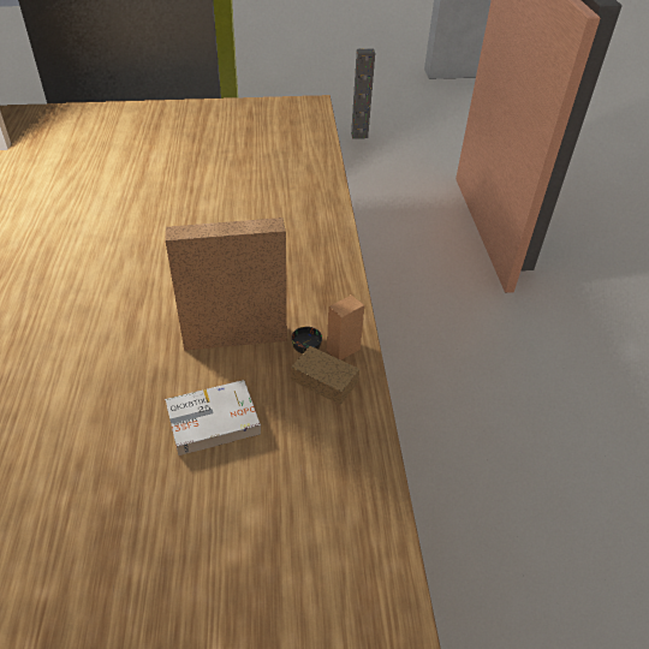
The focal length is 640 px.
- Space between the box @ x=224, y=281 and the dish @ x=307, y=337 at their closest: 0.3 in
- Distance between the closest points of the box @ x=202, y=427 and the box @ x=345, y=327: 6.9 in
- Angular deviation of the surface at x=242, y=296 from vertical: 0°
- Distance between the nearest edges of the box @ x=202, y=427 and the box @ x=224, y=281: 4.3 in
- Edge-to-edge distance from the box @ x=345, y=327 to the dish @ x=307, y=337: 0.5 in
